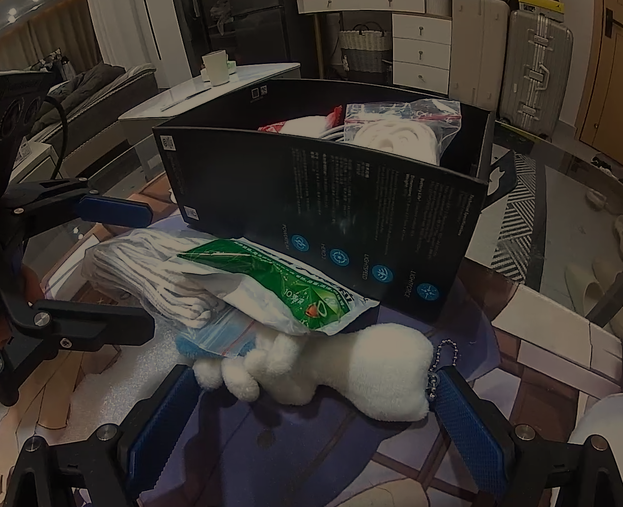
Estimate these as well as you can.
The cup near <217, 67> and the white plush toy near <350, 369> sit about 1.121 m from each other.
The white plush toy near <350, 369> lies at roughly 0.100 m from the camera.
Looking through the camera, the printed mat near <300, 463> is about 0.096 m away.
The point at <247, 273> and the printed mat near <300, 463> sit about 0.076 m from each other.
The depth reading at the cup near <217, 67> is 0.891 m.
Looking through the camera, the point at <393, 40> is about 1.395 m away.
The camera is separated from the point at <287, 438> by 0.103 m.
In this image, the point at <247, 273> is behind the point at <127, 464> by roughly 0.060 m.
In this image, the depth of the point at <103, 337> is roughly 0.095 m.
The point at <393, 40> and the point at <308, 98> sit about 1.701 m from each other.
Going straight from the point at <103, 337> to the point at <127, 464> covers 0.060 m.
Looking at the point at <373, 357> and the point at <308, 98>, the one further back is the point at <308, 98>.
